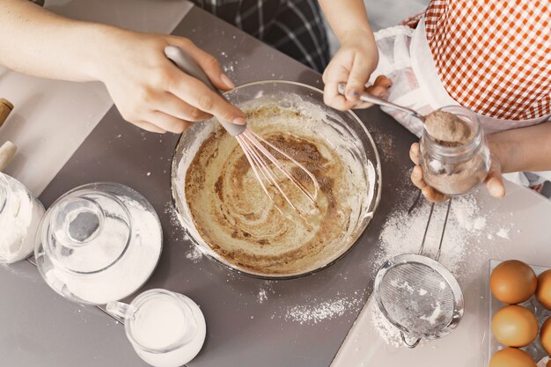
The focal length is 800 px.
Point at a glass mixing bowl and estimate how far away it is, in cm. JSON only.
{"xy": [336, 139], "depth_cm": 102.0}
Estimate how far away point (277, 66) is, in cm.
104.0
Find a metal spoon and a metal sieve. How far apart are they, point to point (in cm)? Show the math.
Metal spoon: at (429, 121), depth ≈ 83.3 cm
Metal sieve: at (420, 293), depth ≈ 96.4 cm
Difference in the image plane ≈ 19.7 cm
Depth difference = 96.4 − 83.3 = 13.1 cm
Distance = √(difference in the image plane² + depth difference²) = √(19.7² + 13.1²) = 23.7 cm
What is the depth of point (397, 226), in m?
0.985
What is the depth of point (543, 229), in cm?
98.8
